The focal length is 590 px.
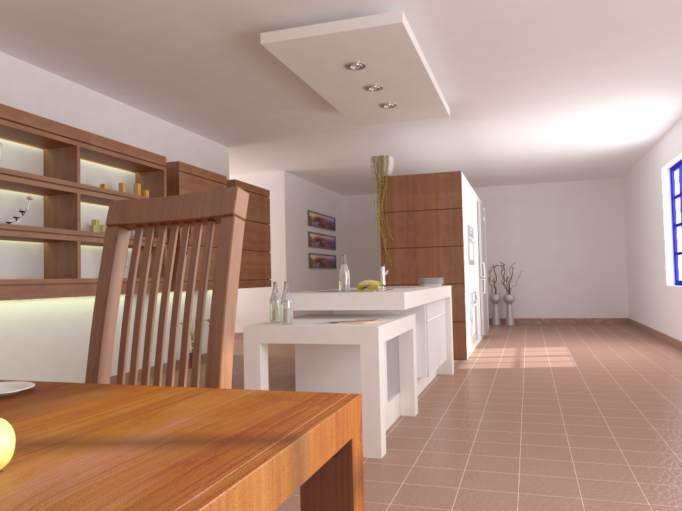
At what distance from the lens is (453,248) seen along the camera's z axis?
6.27 meters

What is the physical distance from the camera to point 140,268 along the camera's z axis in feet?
17.2

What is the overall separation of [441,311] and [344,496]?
441 cm

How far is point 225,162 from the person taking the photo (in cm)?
705

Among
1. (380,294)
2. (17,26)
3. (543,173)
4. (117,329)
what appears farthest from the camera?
(543,173)

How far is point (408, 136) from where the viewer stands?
680 centimetres

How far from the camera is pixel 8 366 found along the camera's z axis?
403 cm

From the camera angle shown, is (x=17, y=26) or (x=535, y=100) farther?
(x=535, y=100)

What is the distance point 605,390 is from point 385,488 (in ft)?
8.72

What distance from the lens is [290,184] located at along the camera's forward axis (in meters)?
8.96

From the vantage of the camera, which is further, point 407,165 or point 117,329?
point 407,165

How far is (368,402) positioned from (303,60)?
91.8 inches

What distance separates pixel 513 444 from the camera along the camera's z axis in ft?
10.1

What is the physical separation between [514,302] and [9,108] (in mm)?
8818

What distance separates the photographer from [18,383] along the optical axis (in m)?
0.86

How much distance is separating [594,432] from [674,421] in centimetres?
58

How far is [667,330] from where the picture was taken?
722 centimetres

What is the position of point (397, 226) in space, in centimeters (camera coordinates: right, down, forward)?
(62, -32, 647)

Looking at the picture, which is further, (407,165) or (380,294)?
(407,165)

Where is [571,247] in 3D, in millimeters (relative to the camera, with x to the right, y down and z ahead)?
(4024, -134, 10329)

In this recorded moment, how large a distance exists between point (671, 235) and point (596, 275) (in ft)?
10.1

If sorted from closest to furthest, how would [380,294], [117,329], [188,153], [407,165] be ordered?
[380,294] → [117,329] → [188,153] → [407,165]

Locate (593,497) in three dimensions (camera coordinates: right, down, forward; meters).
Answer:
(0.99, 0.95, 2.33)
